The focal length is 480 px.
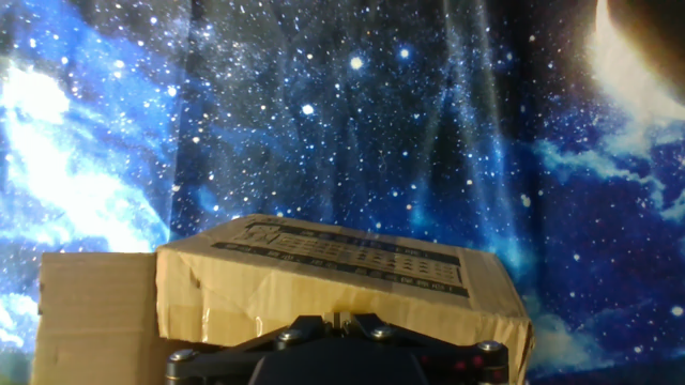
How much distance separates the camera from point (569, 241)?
1.207 feet

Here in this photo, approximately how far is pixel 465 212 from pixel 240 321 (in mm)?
192

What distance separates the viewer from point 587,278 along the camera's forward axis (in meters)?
0.37

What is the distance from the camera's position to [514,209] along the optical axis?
36.7 cm

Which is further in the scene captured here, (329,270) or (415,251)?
(415,251)

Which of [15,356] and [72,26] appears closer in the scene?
[72,26]

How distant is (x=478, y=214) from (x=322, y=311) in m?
0.17

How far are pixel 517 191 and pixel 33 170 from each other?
16.16 inches

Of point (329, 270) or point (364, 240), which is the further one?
point (364, 240)

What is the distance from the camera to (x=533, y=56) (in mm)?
353

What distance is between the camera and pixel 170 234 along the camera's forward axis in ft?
1.37

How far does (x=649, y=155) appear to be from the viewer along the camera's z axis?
0.35m

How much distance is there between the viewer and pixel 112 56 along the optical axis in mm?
405

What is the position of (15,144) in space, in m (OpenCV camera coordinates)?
(-0.292, -0.038, 0.429)

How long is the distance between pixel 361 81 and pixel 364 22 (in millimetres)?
44

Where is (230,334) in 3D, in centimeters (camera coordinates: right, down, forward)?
(-6.5, 8.2, 27.1)

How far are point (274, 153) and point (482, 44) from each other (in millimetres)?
180

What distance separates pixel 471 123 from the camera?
364 millimetres

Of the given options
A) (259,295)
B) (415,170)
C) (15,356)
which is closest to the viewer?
(259,295)

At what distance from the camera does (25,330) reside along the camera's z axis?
1.480 ft

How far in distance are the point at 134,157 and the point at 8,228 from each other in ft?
0.47

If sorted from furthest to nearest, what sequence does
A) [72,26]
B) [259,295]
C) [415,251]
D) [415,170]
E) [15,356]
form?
[15,356] → [72,26] → [415,170] → [415,251] → [259,295]

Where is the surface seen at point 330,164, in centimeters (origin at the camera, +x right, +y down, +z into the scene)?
(-1.3, -1.9, 38.8)
